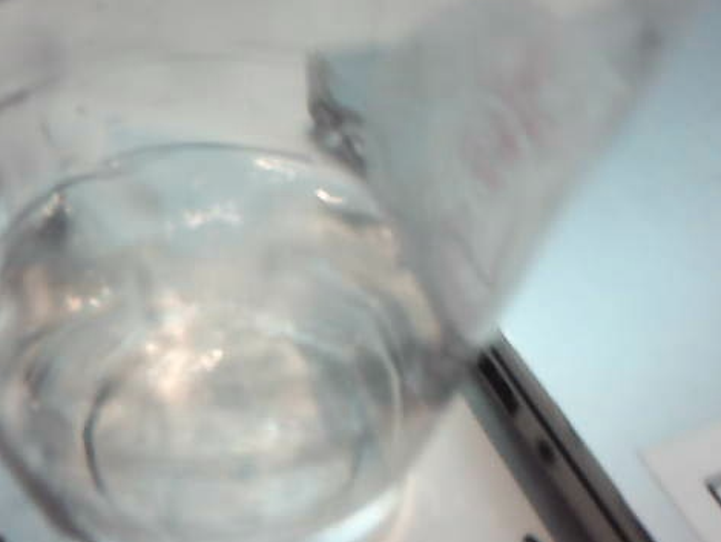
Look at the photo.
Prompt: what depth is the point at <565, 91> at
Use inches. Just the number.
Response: 8.0

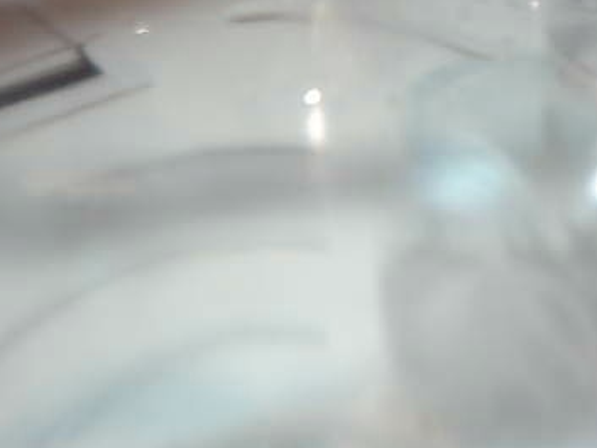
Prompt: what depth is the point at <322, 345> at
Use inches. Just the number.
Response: 7.5

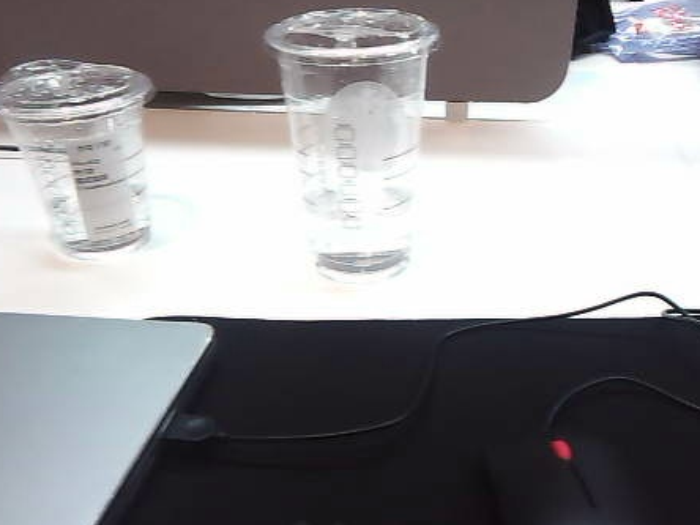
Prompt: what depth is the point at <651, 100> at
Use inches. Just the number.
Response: 30.2

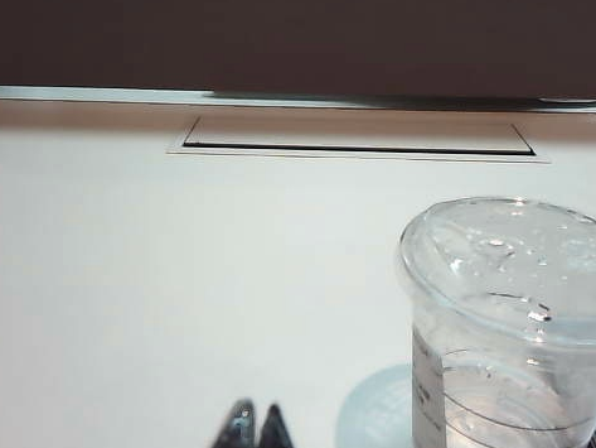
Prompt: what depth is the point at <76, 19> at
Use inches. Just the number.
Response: 28.1

